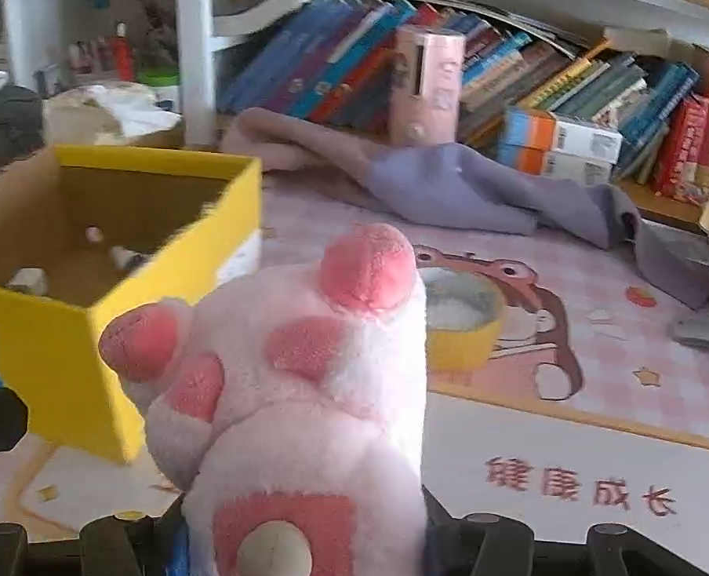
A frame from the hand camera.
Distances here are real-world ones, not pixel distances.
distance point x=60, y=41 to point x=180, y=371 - 1.104 m.
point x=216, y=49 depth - 0.736 m.
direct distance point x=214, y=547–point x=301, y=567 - 0.017 m.
